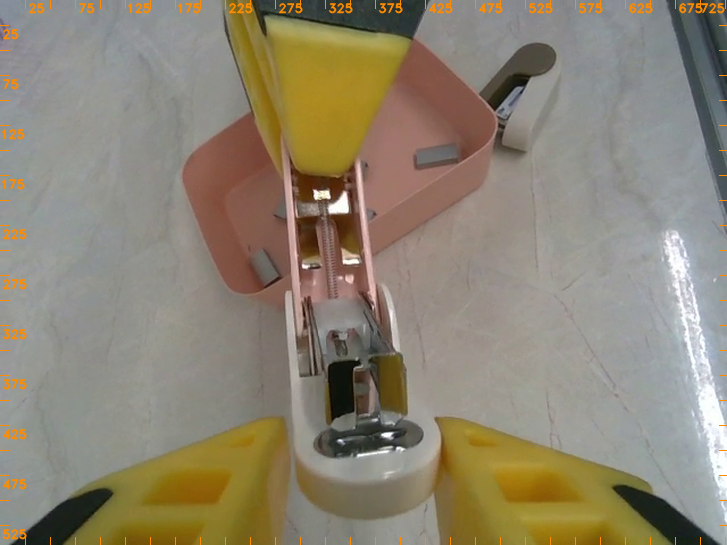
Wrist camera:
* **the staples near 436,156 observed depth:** 293 millimeters.
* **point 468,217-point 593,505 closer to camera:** Point 593,505.
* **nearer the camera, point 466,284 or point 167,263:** Point 466,284.
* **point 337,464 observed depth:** 72 millimeters.
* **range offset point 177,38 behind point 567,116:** 169 millimeters.
